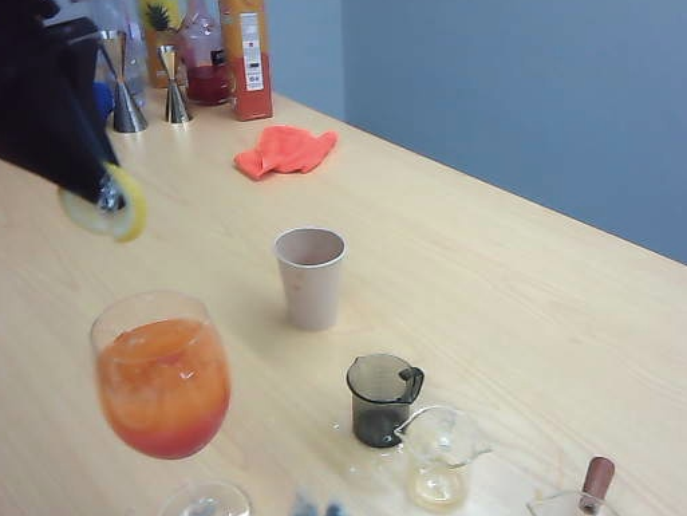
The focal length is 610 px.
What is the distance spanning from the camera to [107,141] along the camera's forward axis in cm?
33.0

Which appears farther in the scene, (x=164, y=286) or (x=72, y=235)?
(x=72, y=235)

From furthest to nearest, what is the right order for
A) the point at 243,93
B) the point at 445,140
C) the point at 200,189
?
1. the point at 445,140
2. the point at 243,93
3. the point at 200,189

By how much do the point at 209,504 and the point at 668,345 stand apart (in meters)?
0.486

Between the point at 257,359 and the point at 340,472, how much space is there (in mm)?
164

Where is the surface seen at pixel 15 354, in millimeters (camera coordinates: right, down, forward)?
(-332, 98, 638)

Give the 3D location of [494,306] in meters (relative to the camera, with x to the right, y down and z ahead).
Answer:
(0.174, 0.055, 0.691)

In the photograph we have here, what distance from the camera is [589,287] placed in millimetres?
718

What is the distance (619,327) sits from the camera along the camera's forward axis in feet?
2.156

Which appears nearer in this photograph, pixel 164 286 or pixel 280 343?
pixel 280 343

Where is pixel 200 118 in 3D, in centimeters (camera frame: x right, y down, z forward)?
(-27.0, -26.3, 118.2)

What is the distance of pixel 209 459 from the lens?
0.522 meters

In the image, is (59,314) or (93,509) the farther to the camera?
(59,314)

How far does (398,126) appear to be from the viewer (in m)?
2.234

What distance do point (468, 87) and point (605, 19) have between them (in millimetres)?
481

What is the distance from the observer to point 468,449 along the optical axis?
522 mm

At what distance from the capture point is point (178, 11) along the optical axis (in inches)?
46.91

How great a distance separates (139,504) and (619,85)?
154.6 cm

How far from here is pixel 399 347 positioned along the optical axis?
2.080 ft

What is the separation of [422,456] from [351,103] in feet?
6.546

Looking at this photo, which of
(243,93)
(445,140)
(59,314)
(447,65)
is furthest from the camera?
(445,140)

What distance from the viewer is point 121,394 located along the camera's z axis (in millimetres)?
352

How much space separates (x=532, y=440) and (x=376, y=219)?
412 mm
